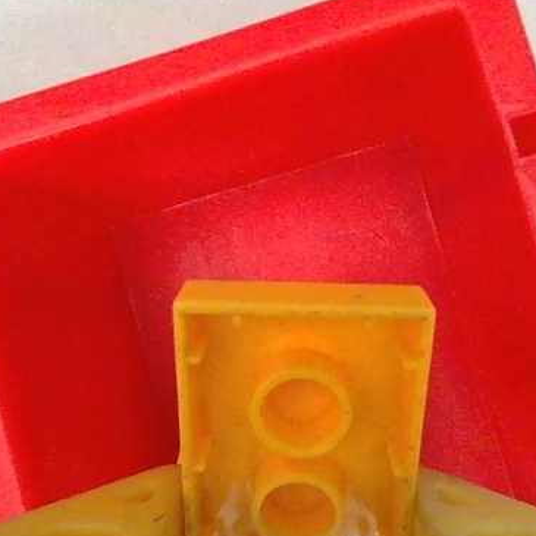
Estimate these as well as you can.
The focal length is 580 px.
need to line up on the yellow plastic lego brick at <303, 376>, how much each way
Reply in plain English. The in-plane displacement between the gripper axis and the yellow plastic lego brick at <303, 376> amounts to 0.0 inches to the right and 1.1 inches up.
